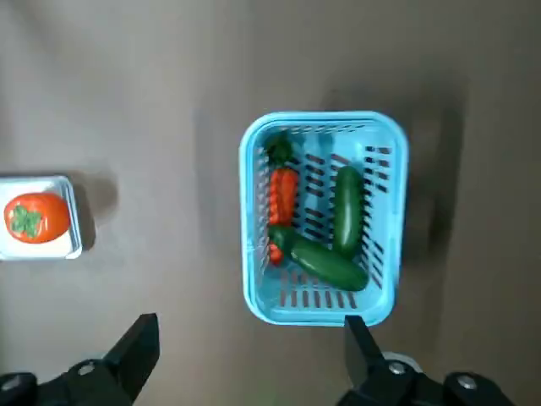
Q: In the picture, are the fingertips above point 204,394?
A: Yes.
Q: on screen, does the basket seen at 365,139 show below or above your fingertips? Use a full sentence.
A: The basket seen at 365,139 appears above the fingertips in the picture.
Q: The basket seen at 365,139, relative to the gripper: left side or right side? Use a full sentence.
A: The lateral correction needed for the basket seen at 365,139 is to the right.
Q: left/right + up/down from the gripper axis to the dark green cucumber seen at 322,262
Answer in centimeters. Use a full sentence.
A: The sideways and vertical offset from the gripper's axis to the dark green cucumber seen at 322,262 is 8.3 cm right and 7.0 cm down.
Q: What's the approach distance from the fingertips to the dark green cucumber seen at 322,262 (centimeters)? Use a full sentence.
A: Along the tool axis, the dark green cucumber seen at 322,262 sits beyond the tool tip by 32.8 cm.
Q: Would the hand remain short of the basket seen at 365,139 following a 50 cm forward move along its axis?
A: No.
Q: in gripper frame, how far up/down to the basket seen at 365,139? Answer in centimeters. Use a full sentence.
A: In the end effector's frame, the vertical correction needed to align with the basket seen at 365,139 is 11.3 cm up.
